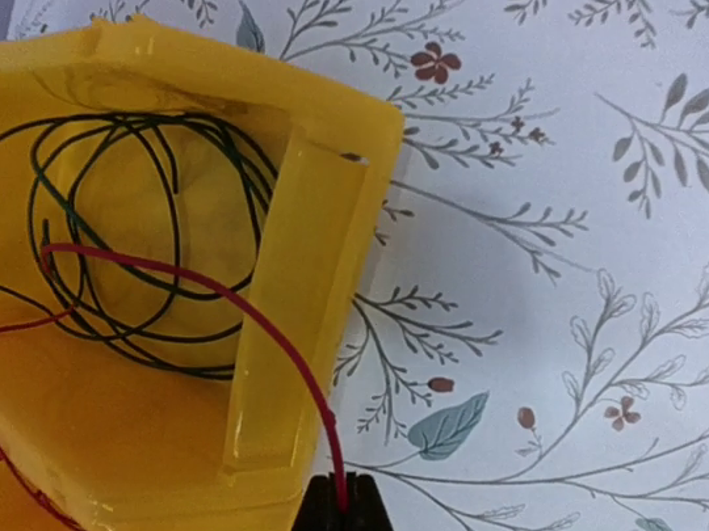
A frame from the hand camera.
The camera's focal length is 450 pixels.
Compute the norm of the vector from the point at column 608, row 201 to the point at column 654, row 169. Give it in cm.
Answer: About 1.8 cm apart.
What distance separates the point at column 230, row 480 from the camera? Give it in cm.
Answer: The point at column 230, row 480 sits about 10.9 cm away.
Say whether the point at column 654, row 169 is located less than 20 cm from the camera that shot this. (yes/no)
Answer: yes
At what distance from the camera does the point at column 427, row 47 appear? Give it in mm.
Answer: That's 129 mm.
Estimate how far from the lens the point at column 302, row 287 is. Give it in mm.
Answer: The camera is 109 mm from the point at column 302, row 287.
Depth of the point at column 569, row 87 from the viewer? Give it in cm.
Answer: Close to 11.7 cm.
